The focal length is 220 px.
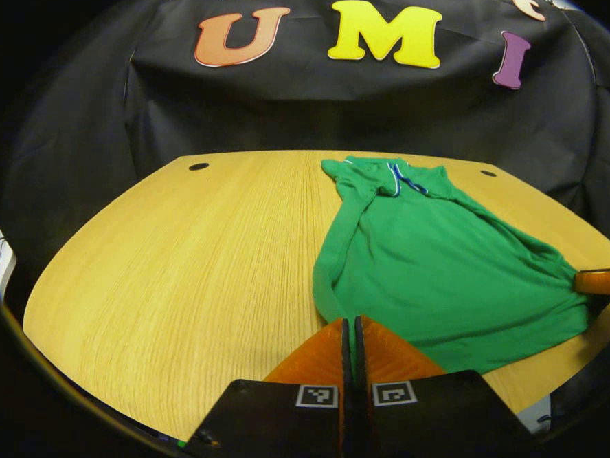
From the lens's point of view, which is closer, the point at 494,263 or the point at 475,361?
the point at 475,361

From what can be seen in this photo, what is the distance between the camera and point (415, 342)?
131 millimetres

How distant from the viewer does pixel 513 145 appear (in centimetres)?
42.8

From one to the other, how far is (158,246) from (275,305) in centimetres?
18.0

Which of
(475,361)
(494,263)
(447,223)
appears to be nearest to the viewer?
(475,361)

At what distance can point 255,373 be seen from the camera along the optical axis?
12.2 centimetres

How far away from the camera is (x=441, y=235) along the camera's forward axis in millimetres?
235

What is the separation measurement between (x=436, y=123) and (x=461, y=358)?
0.697m

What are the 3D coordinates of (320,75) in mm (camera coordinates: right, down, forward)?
(19, -490, 482)

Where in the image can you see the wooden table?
(192, 254)

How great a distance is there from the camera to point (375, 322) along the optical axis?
0.410 feet

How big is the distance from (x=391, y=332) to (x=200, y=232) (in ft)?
0.810

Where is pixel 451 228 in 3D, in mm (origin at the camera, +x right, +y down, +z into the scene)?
(191, -1, 243)

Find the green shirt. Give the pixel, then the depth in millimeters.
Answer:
(440, 267), 192 millimeters

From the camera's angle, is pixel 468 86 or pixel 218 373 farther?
pixel 468 86

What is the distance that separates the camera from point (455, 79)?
0.388 metres

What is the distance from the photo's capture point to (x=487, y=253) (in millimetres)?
196

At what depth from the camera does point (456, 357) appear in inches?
4.33

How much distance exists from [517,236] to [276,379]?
34.3 centimetres
